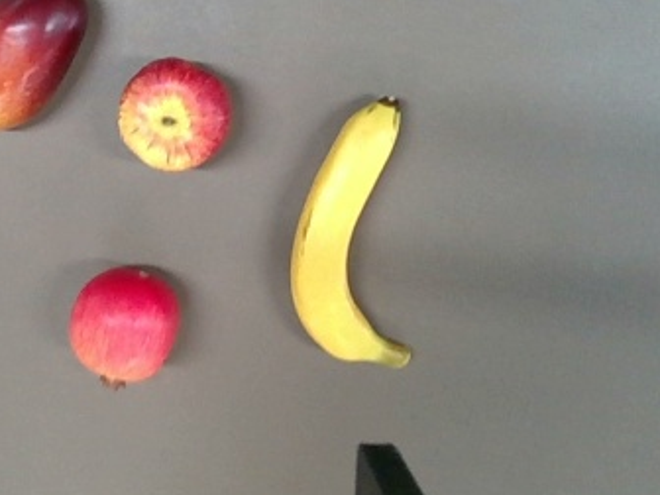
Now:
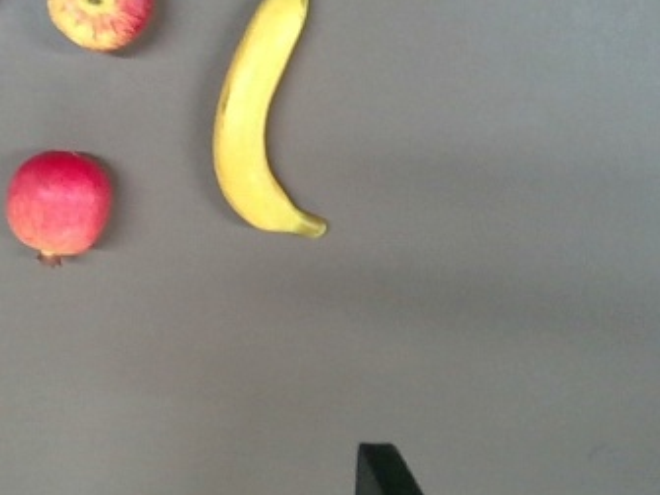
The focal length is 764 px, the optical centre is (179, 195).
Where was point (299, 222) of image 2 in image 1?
[381, 351]
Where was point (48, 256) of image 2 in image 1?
[111, 379]
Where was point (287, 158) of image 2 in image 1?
[371, 282]
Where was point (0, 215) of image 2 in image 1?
[63, 326]
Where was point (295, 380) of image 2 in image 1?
out of view
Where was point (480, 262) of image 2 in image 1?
[583, 401]
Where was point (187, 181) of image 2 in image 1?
[261, 301]
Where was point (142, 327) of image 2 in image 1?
[208, 449]
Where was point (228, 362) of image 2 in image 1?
[299, 491]
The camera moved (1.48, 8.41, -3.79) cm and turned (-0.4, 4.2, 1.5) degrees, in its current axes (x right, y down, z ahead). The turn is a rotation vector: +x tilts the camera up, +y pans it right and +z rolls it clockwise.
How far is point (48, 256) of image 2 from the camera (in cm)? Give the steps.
Match in image 1: (111, 379)
Lens distortion: small
Without the rotation = (111, 379) rotated by (0.4, -4.2, -1.5) degrees = (59, 377)
Shift in y = 377 - 256 = 121 px
Pixels from centre = 377 - 195 = 182 px
Depth = (focal length * move down - pixels from centre * move ahead) / shift = (764 * 8.41 - 182 * (-3.79)) / 121 = (6425.24 - (-689.78)) / 121 = 7115.02 / 121 = 58.8 cm
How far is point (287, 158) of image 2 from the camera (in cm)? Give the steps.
Match in image 1: (371, 282)
Lens distortion: small
Without the rotation = (371, 282) rotated by (0.4, -4.2, -1.5) degrees = (314, 271)
Shift in y = 271 - 158 = 113 px
Pixels from centre = 271 - 195 = 76 px
Depth = (focal length * move down - pixels from centre * move ahead) / shift = (764 * 8.41 - 76 * (-3.79)) / 113 = (6425.24 - (-288.04)) / 113 = 6713.28 / 113 = 59.4 cm
